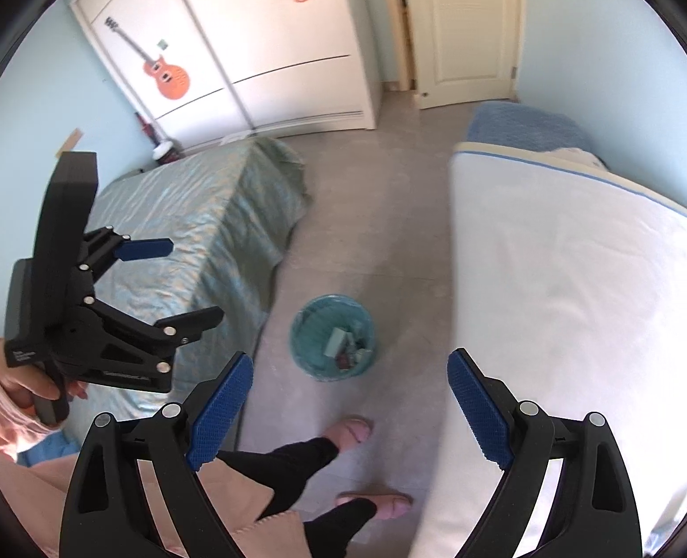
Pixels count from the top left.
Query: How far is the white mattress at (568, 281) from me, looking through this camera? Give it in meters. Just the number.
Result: 0.196
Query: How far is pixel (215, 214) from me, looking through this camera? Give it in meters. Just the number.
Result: 0.780
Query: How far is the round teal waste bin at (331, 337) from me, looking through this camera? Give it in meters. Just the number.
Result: 0.925
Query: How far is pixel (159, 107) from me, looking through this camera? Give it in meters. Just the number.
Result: 1.289
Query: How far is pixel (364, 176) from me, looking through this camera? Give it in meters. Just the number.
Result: 1.284
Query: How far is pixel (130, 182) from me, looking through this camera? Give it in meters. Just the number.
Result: 1.095
